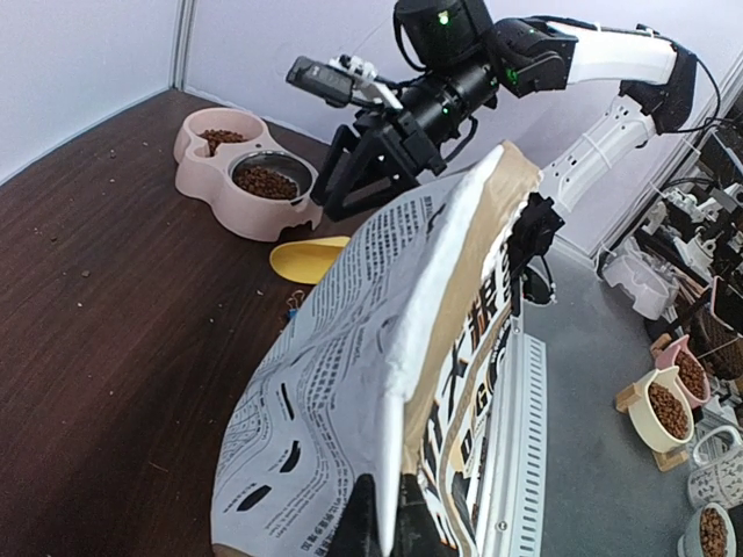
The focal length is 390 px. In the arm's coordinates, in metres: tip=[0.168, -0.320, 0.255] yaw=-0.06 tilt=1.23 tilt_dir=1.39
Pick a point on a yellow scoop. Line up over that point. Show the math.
Yellow scoop: at (303, 261)
Going straight down, the gripper lands at: (385, 493)
Error right in the picture ≈ -0.030 m
Error up in the picture ≈ 0.301 m
Picture right, in the arm's axes = (cos(yaw), sin(yaw)) = (cos(-0.06), sin(-0.06)) = (0.998, -0.060)
Picture up, in the arm's axes = (-sin(yaw), cos(yaw)) = (0.060, 0.998)
Move = error right × picture right + error up × picture up = -0.030 × (0.998, -0.060) + 0.301 × (0.060, 0.998) = (-0.012, 0.302) m
Target = tip + move = (0.168, -0.320) + (-0.012, 0.302) = (0.156, -0.018) m
Length of the move = √((-0.012)² + 0.302²) = 0.302 m
Lined up to begin with (within 0.02 m)? 0.302 ≥ 0.02, so no
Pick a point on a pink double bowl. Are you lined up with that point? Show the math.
Pink double bowl: at (249, 215)
Going straight down, the gripper lands at: (385, 493)
Error right in the picture ≈ -0.110 m
Error up in the picture ≈ 0.359 m
Picture right, in the arm's axes = (cos(yaw), sin(yaw)) = (cos(-0.06), sin(-0.06)) = (0.998, -0.060)
Picture up, in the arm's axes = (-sin(yaw), cos(yaw)) = (0.060, 0.998)
Move = error right × picture right + error up × picture up = -0.110 × (0.998, -0.060) + 0.359 × (0.060, 0.998) = (-0.088, 0.365) m
Target = tip + move = (0.168, -0.320) + (-0.088, 0.365) = (0.080, 0.045) m
Length of the move = √((-0.088)² + 0.365²) = 0.375 m
Lined up (within 0.02 m)? 0.375 ≥ 0.02, so no
